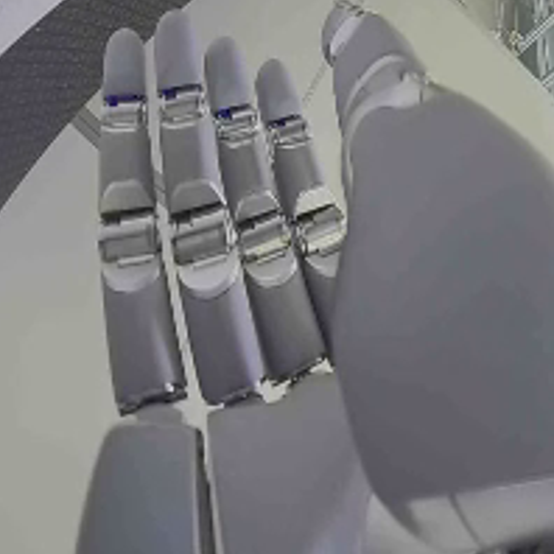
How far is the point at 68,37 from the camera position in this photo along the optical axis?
0.807 ft

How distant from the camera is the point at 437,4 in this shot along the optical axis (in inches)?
44.10

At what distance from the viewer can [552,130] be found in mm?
1218

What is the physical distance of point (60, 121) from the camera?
31.5cm

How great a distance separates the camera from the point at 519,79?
1167 millimetres

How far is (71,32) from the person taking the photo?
0.802 feet
